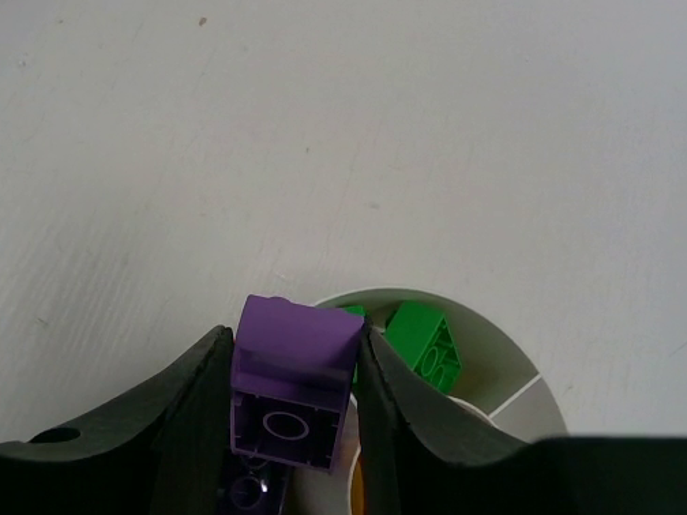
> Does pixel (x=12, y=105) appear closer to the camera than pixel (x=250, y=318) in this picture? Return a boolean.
false
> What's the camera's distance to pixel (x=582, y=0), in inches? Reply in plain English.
From where the picture was taken, pixel (x=582, y=0) is about 17.1 inches away.
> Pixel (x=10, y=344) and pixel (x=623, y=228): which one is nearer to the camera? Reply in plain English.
Between pixel (x=10, y=344) and pixel (x=623, y=228), the one more in the foreground is pixel (x=10, y=344).
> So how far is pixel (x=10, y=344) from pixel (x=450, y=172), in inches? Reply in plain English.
Pixel (x=10, y=344) and pixel (x=450, y=172) sit about 10.6 inches from each other.
